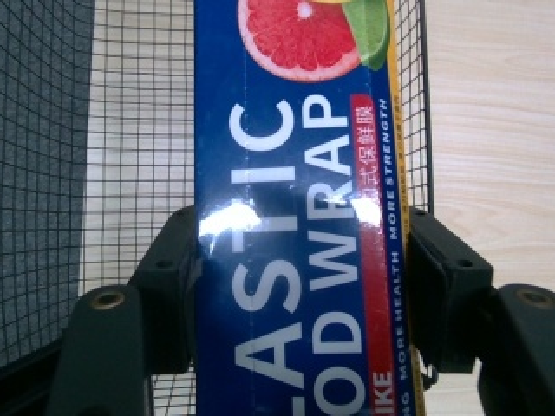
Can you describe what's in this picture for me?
A blue box of plastic food wrap, printed with large white letters and a picture of cut citrus fruit, sits between two black gripper fingers. Behind it is a black wire mesh basket on a light wood-grain surface. A dark grey textured area shows through the mesh on the left.
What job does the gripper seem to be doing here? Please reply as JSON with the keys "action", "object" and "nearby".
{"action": "gripping, perhaps to pick up or put down", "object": "box of plastic food wrap", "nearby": "black wire basket"}
For my depth test, please say which of point column 541, row 129 and point column 203, row 44 is the farther object. Use a full sentence.
Depth comparison of point column 541, row 129 and point column 203, row 44: the farther is point column 541, row 129.
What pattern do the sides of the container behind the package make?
They form a grid of thin black wires.
I'd like to know how much farther point column 139, row 241 is than point column 292, row 383 from where the camera is. Use a full sentence.
Measured from the camera, point column 139, row 241 sits behind point column 292, row 383 by 263 millimetres.
